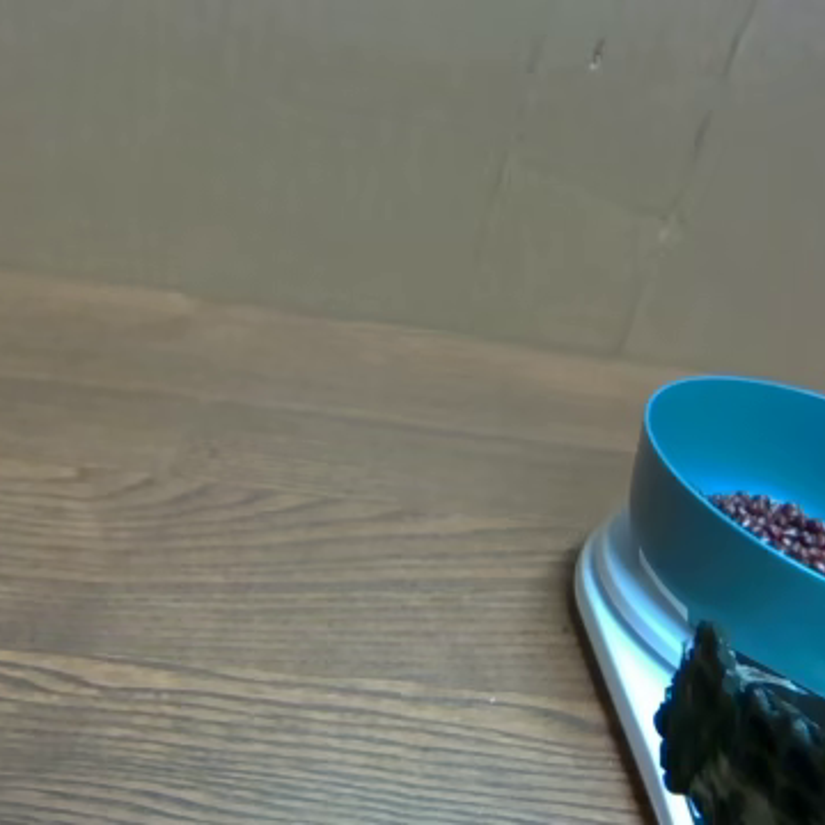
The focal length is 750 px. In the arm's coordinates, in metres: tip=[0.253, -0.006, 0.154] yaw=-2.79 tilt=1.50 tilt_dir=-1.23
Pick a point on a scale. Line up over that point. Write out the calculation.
Scale: at (619, 617)
Spot straight below the gripper: below the image
Gap right in the image: about 0.154 m
Gap up in the image: about 0.169 m
Image right, in the arm's axes = (cos(yaw), sin(yaw)) = (cos(-2.79), sin(-2.79)) = (-0.939, -0.344)
Image up, in the arm's axes = (-sin(yaw), cos(yaw)) = (0.344, -0.939)
Move = gap right * image right + gap up * image up = 0.154 * (-0.939, -0.344) + 0.169 * (0.344, -0.939) = (-0.086, -0.212) m
Target = tip + move = (0.253, -0.006) + (-0.086, -0.212) = (0.167, -0.218) m
Distance to move = sqrt((-0.086)^2 + (-0.212)^2) = 0.229 m
Lined up already (within 0.02 m)? 0.229 >= 0.02, so no
